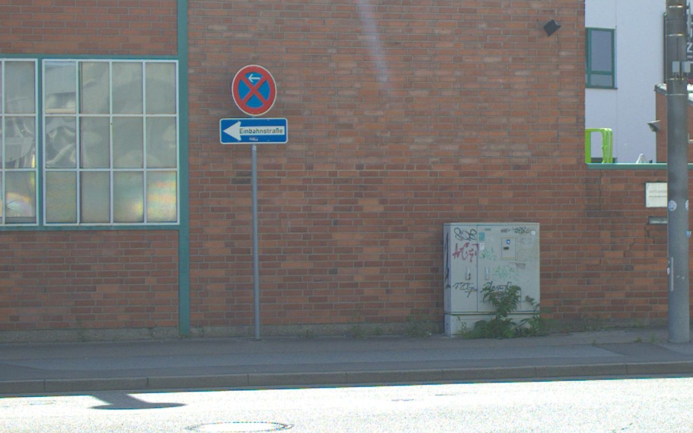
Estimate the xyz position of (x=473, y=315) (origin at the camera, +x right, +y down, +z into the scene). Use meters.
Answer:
(1.53, 1.20, 22.33)

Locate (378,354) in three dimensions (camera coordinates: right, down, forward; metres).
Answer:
(0.36, 1.54, 20.77)

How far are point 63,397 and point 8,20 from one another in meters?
5.75

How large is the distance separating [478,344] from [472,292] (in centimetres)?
78

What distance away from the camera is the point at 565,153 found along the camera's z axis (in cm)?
2297

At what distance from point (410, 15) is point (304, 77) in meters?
1.51

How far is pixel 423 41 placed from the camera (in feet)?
74.4

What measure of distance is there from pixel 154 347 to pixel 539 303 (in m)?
4.69

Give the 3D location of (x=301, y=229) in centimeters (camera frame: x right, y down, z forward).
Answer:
(-54, 16, 2238)

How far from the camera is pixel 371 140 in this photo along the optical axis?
22.5 m

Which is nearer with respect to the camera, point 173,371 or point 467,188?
point 173,371

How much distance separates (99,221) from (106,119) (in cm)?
121

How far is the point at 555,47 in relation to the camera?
22.9 metres

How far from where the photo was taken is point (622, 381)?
61.4ft

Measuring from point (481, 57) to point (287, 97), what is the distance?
2.52 metres

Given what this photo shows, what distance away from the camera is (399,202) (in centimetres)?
2263

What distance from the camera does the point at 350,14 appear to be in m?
22.5

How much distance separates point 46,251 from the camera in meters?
21.9

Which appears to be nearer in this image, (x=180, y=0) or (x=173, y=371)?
(x=173, y=371)

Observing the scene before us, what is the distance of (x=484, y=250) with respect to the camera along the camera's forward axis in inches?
879

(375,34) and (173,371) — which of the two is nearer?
(173,371)
